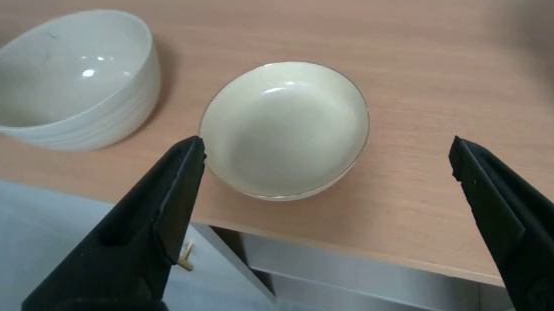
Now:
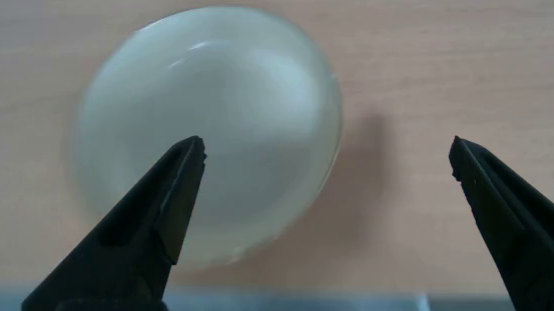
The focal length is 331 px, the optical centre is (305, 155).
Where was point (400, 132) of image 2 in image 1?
[407, 157]
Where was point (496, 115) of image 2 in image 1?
hidden
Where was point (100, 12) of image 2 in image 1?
[223, 57]
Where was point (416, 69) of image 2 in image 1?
[425, 121]
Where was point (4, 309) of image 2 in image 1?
hidden
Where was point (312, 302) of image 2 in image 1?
[327, 249]
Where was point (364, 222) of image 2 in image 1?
[372, 207]
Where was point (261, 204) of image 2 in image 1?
[305, 184]
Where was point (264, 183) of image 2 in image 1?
[310, 172]
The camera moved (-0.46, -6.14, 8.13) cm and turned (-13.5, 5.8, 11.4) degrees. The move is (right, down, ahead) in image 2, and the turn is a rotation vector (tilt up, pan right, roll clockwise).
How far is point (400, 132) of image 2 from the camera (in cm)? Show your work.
In image 1: (407, 157)
Lens distortion: small
Corrected for the turn = (407, 157) rotated by (13.5, -5.8, -11.4) degrees = (365, 62)
Disparity in y = 62 - 132 = -70 px
Pixels from centre = 62 - 155 = -93 px
Depth = (focal length * move down - pixels from centre * move ahead) / disparity = (331 * (-6.14) - (-93) * 8.13) / (-70) = (-2032.34 - (-756.09)) / (-70) = -1276.25 / (-70) = 18.2 cm
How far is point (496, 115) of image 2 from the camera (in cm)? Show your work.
In image 1: hidden, so can't triangulate
Depth by eye ~ 18.0 cm
